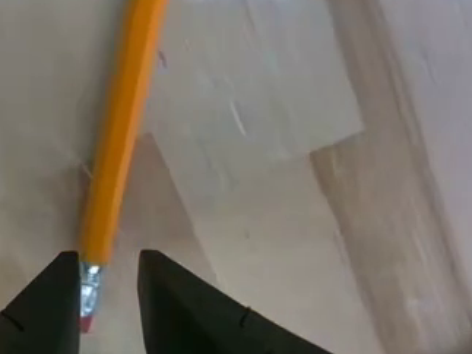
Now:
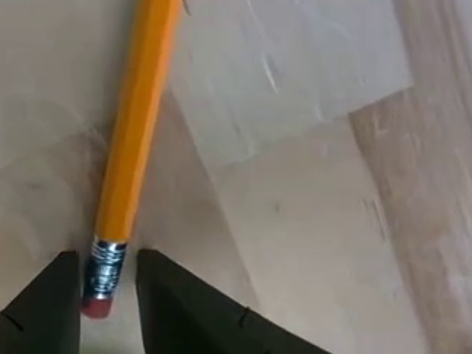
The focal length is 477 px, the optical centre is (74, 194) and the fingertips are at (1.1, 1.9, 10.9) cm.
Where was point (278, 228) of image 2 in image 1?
[250, 254]
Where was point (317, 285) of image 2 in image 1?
[287, 307]
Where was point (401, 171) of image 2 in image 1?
[358, 206]
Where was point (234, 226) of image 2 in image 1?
[209, 251]
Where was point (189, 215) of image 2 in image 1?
[168, 241]
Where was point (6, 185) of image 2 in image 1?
[4, 212]
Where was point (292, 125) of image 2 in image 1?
[260, 162]
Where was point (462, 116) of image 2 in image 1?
[408, 155]
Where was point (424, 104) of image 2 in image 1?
[375, 147]
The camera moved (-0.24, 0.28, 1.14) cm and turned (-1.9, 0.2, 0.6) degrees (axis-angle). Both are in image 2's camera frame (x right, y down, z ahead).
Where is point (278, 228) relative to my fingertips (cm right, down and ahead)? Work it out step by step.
Same point in image 1: (250, 254)
Lens distortion: small
Without the rotation = (250, 254) rotated by (1.9, -0.2, -0.6) degrees = (248, 236)
Parallax in x = 248 - 278 = -30 px
Pixels from centre = 248 - 74 = 174 px
Depth = (focal length × move right - pixels from centre × move ahead) / parallax = (477 × (-0.24) - 174 × 1.14) / (-30) = (-114.48 - 198.36) / (-30) = -312.84 / (-30) = 10.4 cm
Right of the camera = (x - centre x) × depth / focal length = (278 - 74) × 10.4 / 477 = 4.4 cm
Down from the camera = (y - centre y) × depth / focal length = (228 - 194) × 10.4 / 477 = 0.7 cm
From the fingertips = (right, down, depth) - fingertips = (4.4, 0.7, 10.4) - (1.1, 1.9, 10.9) = (3.3, -1.2, -0.5) cm
Between the fingers? maybe
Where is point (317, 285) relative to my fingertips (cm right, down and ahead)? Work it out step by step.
Same point in image 1: (287, 307)
Lens distortion: small
Without the rotation = (287, 307) rotated by (1.9, -0.2, -0.6) degrees = (285, 288)
Parallax in x = 285 - 317 = -32 px
Pixels from centre = 285 - 74 = 211 px
Depth = (focal length × move right - pixels from centre × move ahead) / parallax = (477 × (-0.24) - 211 × 1.14) / (-32) = (-114.48 - 240.54) / (-32) = -355.02 / (-32) = 11.1 cm
Right of the camera = (x - centre x) × depth / focal length = (317 - 74) × 11.1 / 477 = 5.7 cm
Down from the camera = (y - centre y) × depth / focal length = (285 - 194) × 11.1 / 477 = 2.1 cm
From the fingertips = (right, down, depth) - fingertips = (5.7, 2.1, 11.1) - (1.1, 1.9, 10.9) = (4.6, 0.2, 0.2) cm
Between the fingers? maybe
